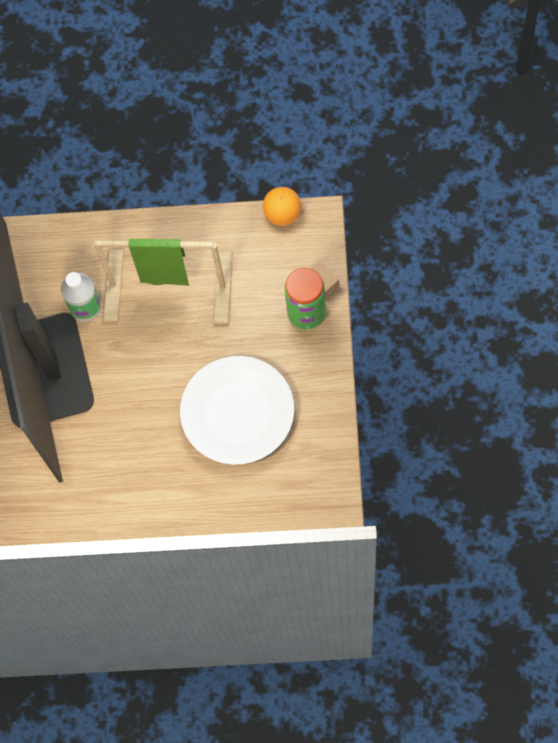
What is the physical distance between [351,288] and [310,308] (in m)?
0.911

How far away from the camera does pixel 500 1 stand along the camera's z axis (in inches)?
161.35

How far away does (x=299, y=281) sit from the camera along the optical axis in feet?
9.590

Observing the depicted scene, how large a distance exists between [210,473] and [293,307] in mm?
365

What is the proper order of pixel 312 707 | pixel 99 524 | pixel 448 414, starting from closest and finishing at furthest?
pixel 99 524, pixel 312 707, pixel 448 414

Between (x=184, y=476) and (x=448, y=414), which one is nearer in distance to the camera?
(x=184, y=476)

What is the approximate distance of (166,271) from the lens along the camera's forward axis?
297.4 cm

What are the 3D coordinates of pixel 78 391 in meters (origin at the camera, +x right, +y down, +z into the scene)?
(-0.403, 0.040, 3.012)

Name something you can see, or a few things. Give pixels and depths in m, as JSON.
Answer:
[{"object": "monitor", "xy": [50, 358], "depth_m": 2.924}, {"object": "bottle", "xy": [81, 297], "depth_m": 2.975}]

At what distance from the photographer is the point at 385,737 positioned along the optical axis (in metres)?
3.449

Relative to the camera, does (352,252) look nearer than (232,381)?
No

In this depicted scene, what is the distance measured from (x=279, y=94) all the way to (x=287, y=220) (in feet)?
3.449

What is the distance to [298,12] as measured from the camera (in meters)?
4.119

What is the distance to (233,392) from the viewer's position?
300.1 cm

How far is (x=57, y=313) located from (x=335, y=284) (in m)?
0.574

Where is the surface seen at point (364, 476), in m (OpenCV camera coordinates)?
(0.208, 0.256, 3.662)

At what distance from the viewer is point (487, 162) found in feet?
12.910

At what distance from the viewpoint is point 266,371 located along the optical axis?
117.96 inches
